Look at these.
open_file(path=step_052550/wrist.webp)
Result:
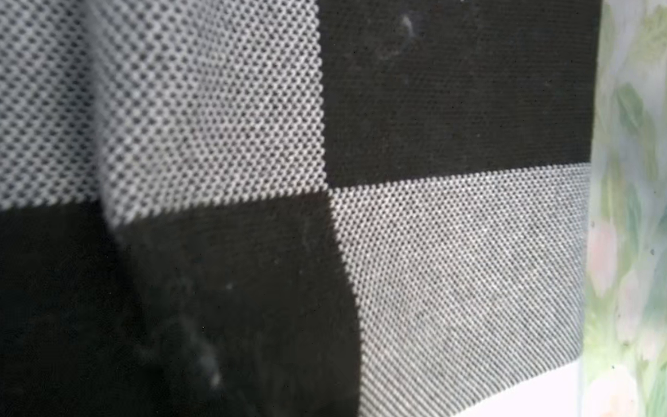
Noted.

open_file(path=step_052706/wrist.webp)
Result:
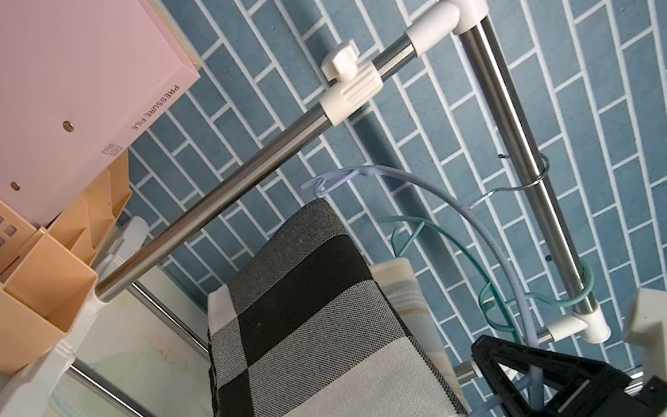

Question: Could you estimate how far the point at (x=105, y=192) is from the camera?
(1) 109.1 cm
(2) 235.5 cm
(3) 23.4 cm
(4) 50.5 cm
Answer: 4

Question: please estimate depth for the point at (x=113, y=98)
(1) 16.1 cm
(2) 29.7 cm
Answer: 2

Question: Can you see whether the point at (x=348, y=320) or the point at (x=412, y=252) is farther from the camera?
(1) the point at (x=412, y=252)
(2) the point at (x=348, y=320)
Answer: 1

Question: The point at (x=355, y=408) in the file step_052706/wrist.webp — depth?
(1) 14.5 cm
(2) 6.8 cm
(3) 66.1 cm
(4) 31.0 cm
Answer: 4

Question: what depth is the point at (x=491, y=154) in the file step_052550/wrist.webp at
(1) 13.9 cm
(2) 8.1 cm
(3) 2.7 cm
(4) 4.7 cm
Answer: 1

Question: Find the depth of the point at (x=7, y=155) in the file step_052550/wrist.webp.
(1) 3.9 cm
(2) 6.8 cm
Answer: 2

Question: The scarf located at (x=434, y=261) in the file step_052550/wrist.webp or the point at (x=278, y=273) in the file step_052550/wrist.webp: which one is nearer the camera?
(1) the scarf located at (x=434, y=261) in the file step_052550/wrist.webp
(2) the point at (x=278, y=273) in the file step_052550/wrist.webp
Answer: 2

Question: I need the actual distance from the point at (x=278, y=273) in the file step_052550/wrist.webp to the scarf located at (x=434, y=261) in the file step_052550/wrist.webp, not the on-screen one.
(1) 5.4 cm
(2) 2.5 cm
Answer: 1

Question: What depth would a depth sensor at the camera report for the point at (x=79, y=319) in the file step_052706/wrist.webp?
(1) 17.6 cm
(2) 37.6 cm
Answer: 2

